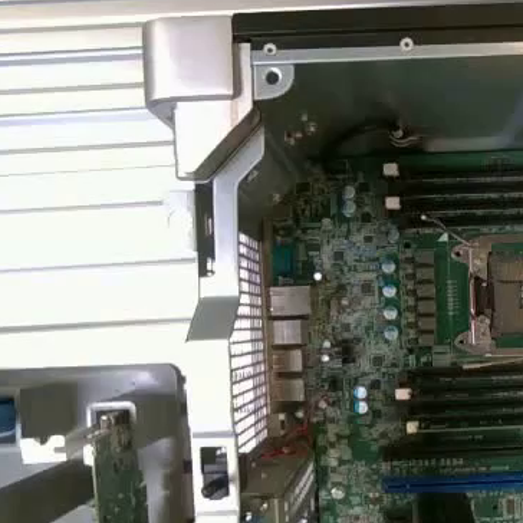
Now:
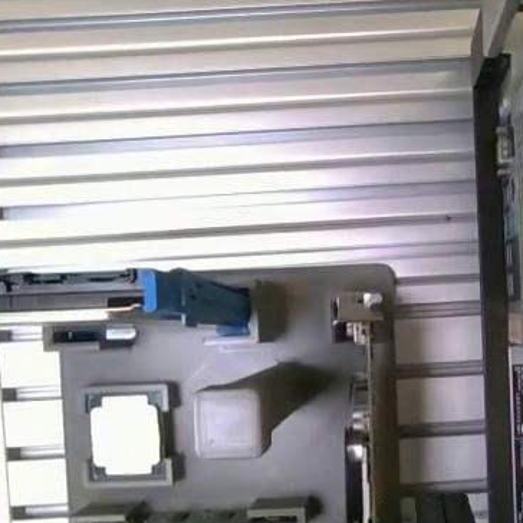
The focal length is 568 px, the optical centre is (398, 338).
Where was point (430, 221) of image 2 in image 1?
hidden
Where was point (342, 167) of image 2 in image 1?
[131, 267]
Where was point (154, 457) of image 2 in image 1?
out of view
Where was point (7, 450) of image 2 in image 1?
out of view
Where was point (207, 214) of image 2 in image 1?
[1, 313]
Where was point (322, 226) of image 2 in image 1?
[112, 325]
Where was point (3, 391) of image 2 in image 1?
out of view
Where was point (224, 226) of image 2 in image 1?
[18, 324]
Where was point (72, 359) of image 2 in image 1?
out of view
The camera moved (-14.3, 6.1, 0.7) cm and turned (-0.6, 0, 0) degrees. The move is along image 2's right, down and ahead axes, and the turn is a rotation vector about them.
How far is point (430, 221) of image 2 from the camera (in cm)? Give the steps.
Same point in image 1: hidden, so can't triangulate
Depth by eye ≈ 37.1 cm
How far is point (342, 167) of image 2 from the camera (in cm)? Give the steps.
Same point in image 1: (131, 267)
Lens distortion: small
With the camera's turn undone = (131, 267) rotated by (0.6, 0, 0) degrees = (131, 261)
Disparity in x = 131 - 342 = -211 px
Pixels from centre = 131 - 398 = -267 px
Depth = (focal length * move right - pixels from centre * move ahead) / disparity = (568 * (-14.3) - (-267) * 0.7) / (-211) = (-8122.4 - (-186.9)) / (-211) = -7935.5 / (-211) = 37.6 cm
